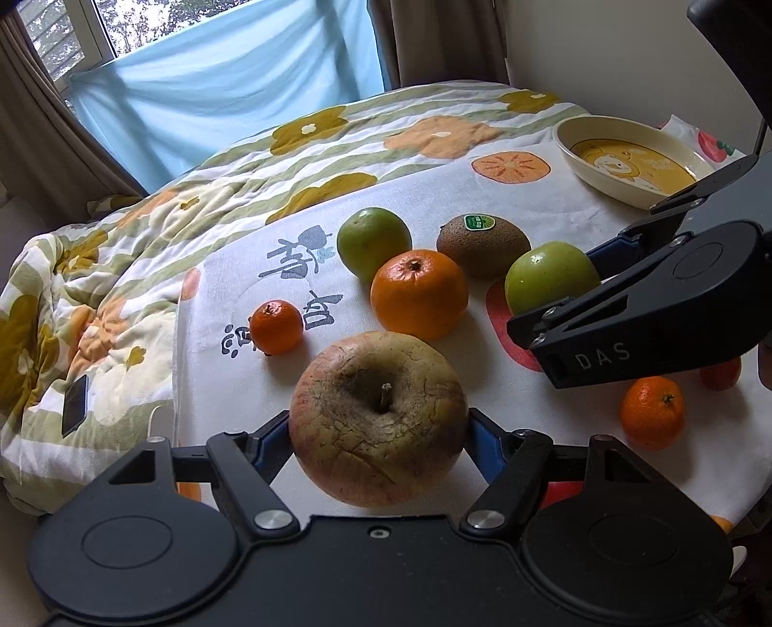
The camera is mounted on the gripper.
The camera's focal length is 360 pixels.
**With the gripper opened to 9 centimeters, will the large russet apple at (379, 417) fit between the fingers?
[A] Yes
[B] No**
A

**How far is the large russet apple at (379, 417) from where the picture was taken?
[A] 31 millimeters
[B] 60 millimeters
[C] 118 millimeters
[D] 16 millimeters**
C

